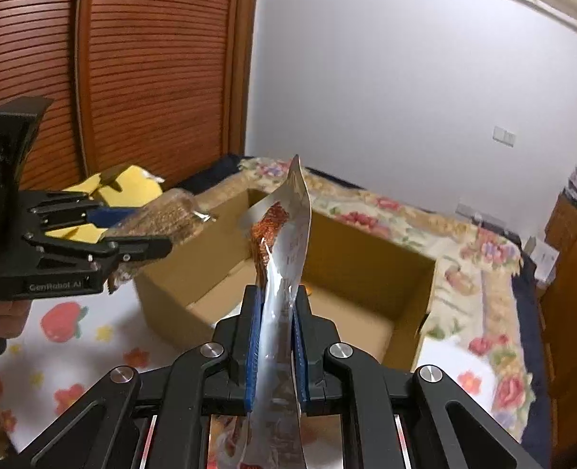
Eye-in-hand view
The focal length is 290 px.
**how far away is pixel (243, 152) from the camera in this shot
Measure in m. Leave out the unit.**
2.400

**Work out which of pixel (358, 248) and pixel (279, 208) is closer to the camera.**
pixel (279, 208)

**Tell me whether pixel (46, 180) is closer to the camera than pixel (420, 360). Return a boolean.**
False

